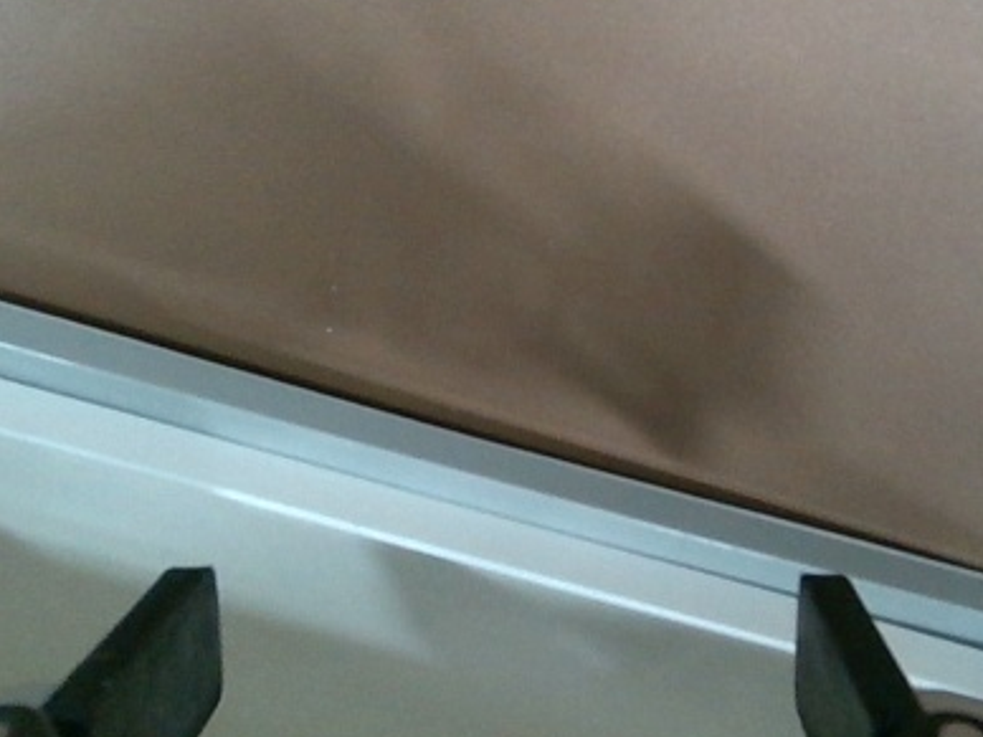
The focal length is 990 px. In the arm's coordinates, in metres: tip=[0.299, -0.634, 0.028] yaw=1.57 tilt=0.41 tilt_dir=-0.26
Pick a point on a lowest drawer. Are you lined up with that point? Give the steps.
Lowest drawer: pixel (515, 512)
Going straight down, the gripper lands at: (519, 575)
Gap right in the image ~ -0.002 m
Gap up in the image ~ 0.004 m
Image right, in the arm's axes = (cos(yaw), sin(yaw)) = (cos(1.57), sin(1.57)) = (0.001, 1.000)
Image up, in the arm's axes = (-sin(yaw), cos(yaw)) = (-1.000, 0.001)
Move = gap right * image right + gap up * image up = -0.002 * (0.001, 1.000) + 0.004 * (-1.000, 0.001) = (-0.004, -0.002) m
New position = tip + move = (0.299, -0.634) + (-0.004, -0.002) = (0.295, -0.636) m
Length of the move = sqrt((-0.004)**2 + (-0.002)**2) = 0.004 m
Lined up (within 0.02 m)? 0.004 < 0.02, so yes
